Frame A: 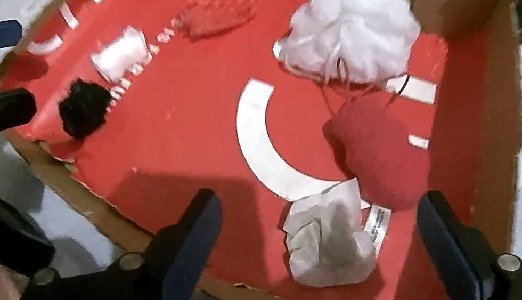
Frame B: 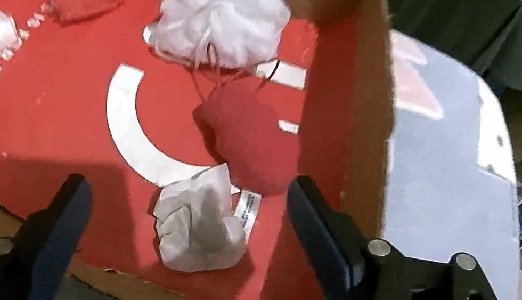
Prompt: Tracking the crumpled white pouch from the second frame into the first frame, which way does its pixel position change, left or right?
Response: right

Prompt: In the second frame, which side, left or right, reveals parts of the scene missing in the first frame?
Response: right

